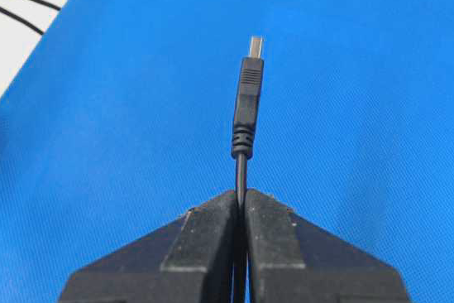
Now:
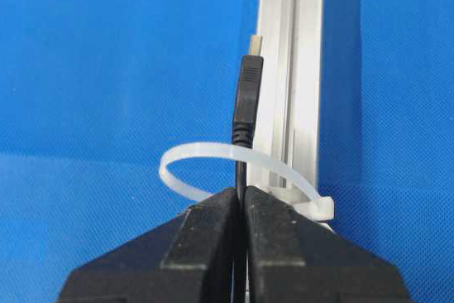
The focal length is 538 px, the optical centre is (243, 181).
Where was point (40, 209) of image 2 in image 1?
out of view
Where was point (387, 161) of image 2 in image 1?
out of view
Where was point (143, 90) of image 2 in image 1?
out of view
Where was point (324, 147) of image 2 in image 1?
out of view
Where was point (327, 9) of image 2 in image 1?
out of view
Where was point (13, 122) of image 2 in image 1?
out of view
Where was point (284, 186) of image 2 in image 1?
out of view
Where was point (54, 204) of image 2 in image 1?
out of view
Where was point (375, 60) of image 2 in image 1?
out of view
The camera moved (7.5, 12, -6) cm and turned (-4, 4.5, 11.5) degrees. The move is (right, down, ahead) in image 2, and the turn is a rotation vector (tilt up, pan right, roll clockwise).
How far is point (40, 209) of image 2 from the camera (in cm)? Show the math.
Same point in image 1: out of view, so can't triangulate
Depth ~ 24.0 cm
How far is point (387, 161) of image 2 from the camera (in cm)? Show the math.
Same point in image 1: out of view, so can't triangulate
Depth ~ 24.6 cm
